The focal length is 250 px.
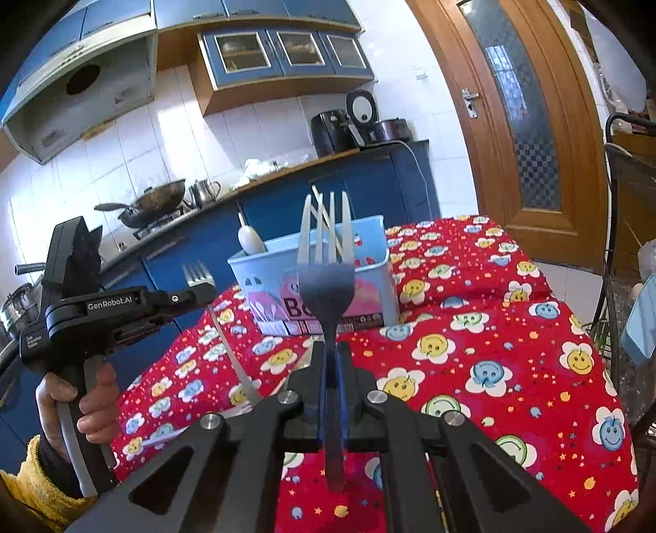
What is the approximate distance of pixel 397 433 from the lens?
0.199ft

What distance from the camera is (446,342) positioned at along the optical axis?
20.8 centimetres

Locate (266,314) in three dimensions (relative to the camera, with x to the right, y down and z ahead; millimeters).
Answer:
(-79, 37, 308)

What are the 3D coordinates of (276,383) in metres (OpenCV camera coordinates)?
(-0.053, 0.098, 0.234)

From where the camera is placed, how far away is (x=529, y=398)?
0.123 metres

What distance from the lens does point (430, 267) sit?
33.7 cm

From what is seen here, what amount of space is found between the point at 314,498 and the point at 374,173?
1.242 metres

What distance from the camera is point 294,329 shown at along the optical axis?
0.305 meters

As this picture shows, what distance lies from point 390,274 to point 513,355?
150 mm

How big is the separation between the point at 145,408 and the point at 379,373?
1.017 ft

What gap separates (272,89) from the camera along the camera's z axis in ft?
3.406

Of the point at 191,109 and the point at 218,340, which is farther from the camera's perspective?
the point at 191,109

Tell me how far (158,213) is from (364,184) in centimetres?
90.6

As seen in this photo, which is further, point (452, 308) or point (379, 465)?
point (452, 308)

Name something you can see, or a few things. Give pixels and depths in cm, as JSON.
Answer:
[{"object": "red cloth", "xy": [492, 349], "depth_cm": 17.9}, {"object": "white spoon", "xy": [251, 240], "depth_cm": 32.5}, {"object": "light blue utensil holder", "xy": [369, 287], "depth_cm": 25.3}, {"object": "wok", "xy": [156, 201], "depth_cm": 73.2}]

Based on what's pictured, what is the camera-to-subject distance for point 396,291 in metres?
0.303

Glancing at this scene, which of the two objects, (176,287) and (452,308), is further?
(176,287)

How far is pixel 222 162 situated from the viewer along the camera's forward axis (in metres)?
1.151
